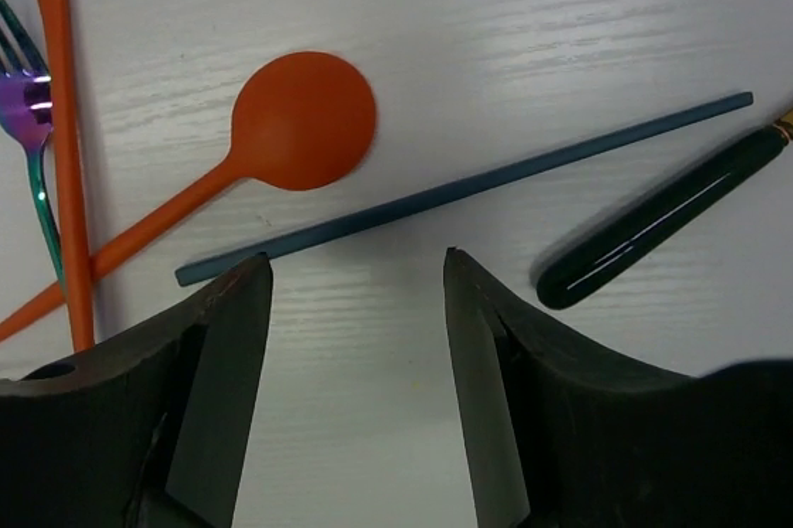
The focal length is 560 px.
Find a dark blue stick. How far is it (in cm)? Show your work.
Position in the image: (371, 217)
Endpoints: (178, 278), (752, 99)
Size in the image = √((752 − 178)² + (278 − 99)²) = 601 px
Actual size ≈ 18.9 cm
Depth = focal length × actual size / size in the image = 560 × 18.9 / 601 = 17.6 cm
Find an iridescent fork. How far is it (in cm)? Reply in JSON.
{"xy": [13, 74], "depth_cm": 17.9}
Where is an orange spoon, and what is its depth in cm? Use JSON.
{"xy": [306, 111], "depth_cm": 16.9}
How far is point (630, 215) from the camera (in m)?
0.169
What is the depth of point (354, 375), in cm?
19.5
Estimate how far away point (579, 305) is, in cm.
18.2
